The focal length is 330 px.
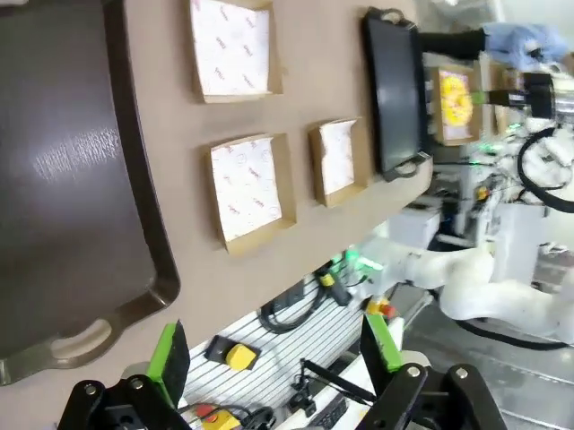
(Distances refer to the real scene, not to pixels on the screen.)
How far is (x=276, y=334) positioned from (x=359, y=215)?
0.363 meters

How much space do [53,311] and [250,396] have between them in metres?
0.612

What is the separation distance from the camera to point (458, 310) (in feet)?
2.458

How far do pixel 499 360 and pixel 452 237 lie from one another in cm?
174.1

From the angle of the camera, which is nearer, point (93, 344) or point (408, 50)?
point (93, 344)

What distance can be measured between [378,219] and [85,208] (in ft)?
2.096

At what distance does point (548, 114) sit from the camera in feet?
1.365

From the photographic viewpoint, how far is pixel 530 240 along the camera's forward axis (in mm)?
2227

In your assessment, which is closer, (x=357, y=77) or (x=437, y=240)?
(x=357, y=77)

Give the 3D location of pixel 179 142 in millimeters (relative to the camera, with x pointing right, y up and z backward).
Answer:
(-123, 96, -376)

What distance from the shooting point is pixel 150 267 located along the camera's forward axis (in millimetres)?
373

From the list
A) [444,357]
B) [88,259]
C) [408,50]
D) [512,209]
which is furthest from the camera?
[444,357]

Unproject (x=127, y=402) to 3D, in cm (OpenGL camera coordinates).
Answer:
(-4.9, -5.7, -8.4)

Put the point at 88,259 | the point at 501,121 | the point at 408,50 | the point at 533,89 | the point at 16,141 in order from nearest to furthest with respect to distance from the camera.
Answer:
the point at 16,141, the point at 88,259, the point at 533,89, the point at 408,50, the point at 501,121

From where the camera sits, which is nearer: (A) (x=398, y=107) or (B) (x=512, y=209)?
(A) (x=398, y=107)

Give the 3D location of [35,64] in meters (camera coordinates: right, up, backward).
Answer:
(-0.243, 0.155, -0.228)

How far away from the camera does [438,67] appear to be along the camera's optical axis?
480 millimetres

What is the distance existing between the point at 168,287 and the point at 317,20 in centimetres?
50.3

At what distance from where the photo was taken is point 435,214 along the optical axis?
2.357 meters

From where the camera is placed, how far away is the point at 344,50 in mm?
570

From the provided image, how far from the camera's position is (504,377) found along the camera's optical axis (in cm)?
264.8

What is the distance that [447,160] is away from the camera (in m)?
2.142

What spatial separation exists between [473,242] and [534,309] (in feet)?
6.896
